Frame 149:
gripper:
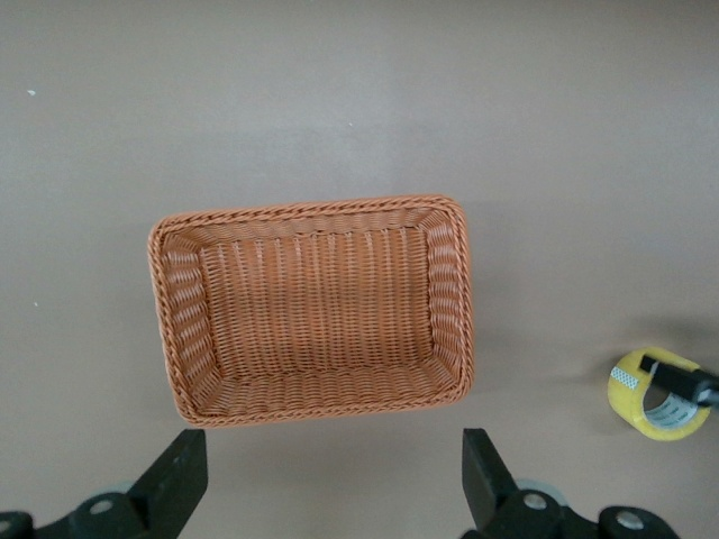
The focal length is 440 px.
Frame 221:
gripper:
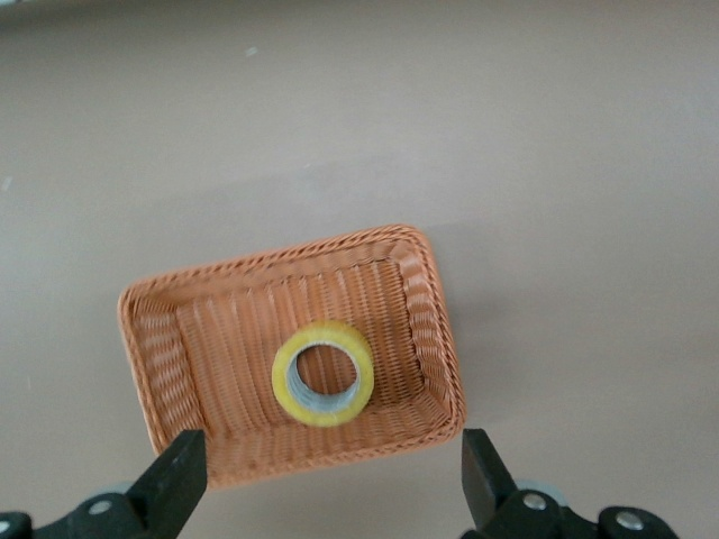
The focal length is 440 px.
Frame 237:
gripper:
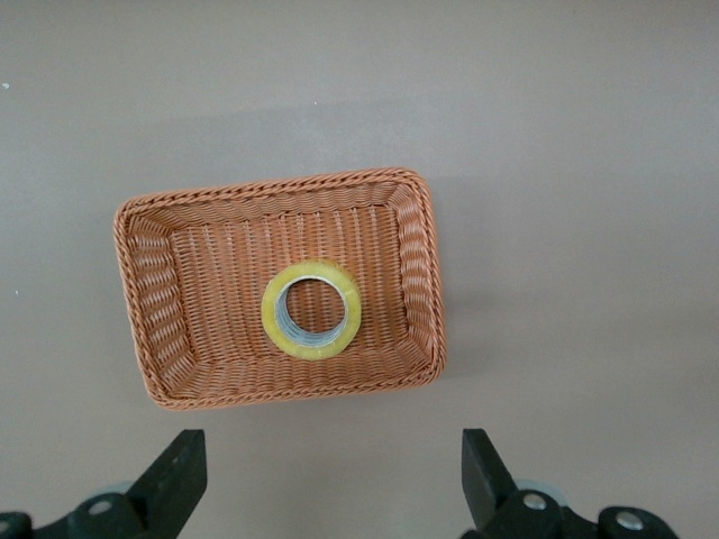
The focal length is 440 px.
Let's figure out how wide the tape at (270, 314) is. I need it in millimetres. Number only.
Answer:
110
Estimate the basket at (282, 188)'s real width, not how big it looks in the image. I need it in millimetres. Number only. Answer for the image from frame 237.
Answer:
239
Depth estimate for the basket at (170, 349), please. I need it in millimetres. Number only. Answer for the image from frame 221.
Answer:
506
